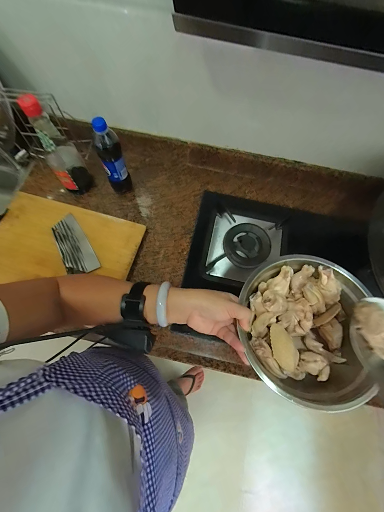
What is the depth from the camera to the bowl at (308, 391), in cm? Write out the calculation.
Edge pixels: (310, 255), (310, 408)
Actual span across the view: about 25.1 cm
Span in pixels = 408 - 255 = 153 px
Focal length: about 240 px
Depth = focal length * actual span / span in pixels = 240 * 25.1 / 153 = 39.4 cm
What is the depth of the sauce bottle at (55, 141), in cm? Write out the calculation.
Edge pixels: (25, 94), (84, 193)
Actual span across the view: about 29.8 cm
Span in pixels = sqrt((84 - 25)^2 + (193 - 94)^2) = 115 px
Depth = focal length * actual span / span in pixels = 240 * 29.8 / 115 = 62.2 cm
